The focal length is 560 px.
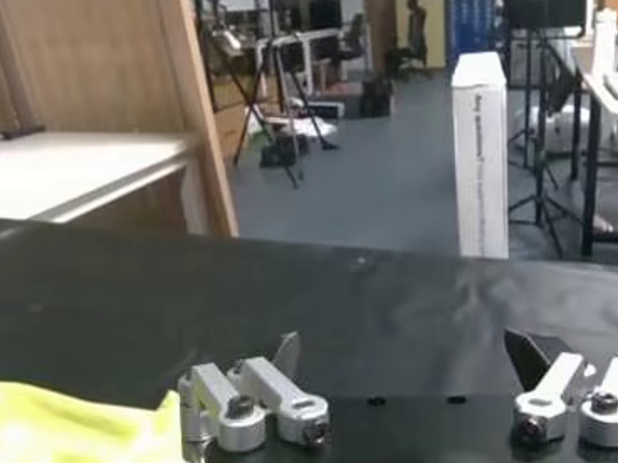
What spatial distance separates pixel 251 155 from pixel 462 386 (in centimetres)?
405.8

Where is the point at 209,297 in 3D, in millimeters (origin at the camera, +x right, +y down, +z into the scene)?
(-102, 68, 594)

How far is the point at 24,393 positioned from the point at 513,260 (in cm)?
46.7

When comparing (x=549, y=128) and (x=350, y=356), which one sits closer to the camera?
(x=350, y=356)

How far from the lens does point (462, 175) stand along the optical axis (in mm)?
1190

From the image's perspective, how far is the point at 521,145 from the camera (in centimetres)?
366.9

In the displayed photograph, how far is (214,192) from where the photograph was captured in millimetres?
1364

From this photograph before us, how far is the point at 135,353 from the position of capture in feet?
1.705

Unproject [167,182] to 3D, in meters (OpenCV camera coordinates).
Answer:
(-0.362, -0.130, 1.485)

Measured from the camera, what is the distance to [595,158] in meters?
1.977

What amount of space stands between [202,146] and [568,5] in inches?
54.19

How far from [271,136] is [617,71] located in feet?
9.182

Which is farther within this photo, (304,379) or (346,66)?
(346,66)

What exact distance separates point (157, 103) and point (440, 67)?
230.24 inches

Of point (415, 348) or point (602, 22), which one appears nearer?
point (415, 348)

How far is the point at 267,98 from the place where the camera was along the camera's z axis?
16.123 ft

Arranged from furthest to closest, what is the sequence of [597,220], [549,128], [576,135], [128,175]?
[549,128] > [576,135] > [597,220] > [128,175]

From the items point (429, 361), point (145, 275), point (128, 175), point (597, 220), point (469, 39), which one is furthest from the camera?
point (469, 39)

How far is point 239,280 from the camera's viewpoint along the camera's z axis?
0.621 meters

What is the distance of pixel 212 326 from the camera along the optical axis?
544 mm

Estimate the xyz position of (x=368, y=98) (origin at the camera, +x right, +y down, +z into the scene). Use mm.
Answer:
(577, -1275, 5217)

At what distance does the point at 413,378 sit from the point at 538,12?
189.4 centimetres

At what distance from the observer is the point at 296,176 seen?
3.727 m
